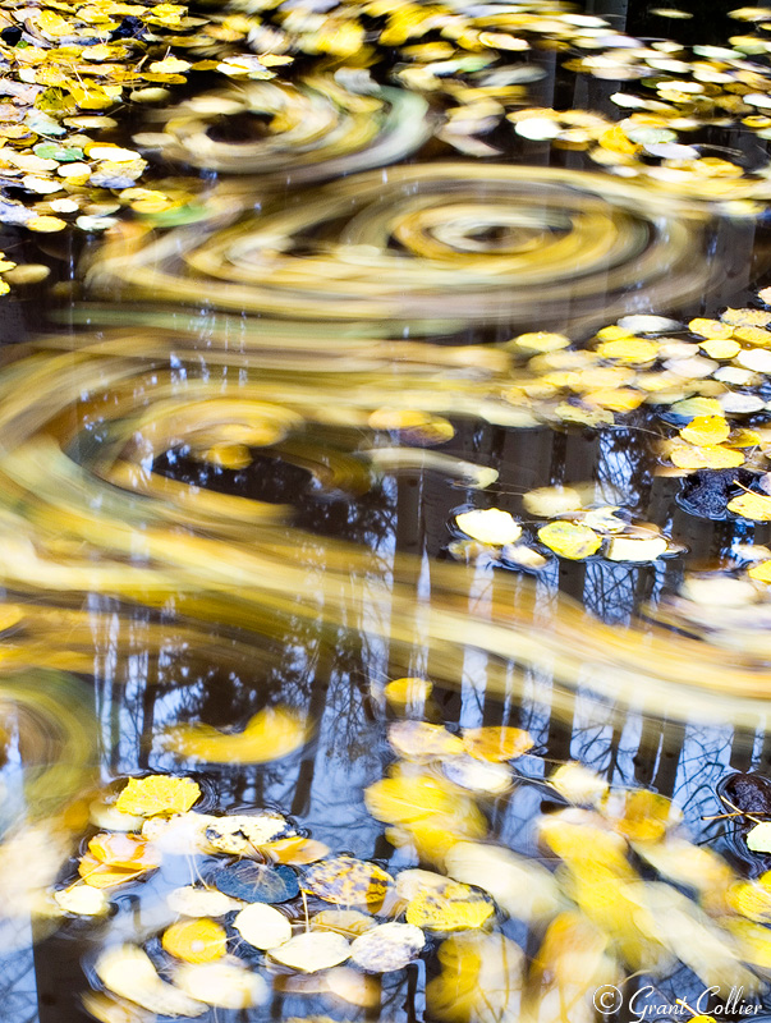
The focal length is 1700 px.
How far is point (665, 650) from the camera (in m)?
1.039
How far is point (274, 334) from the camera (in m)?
1.312
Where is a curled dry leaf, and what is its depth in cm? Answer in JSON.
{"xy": [256, 882], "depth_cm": 89.5}
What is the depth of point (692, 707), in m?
1.000
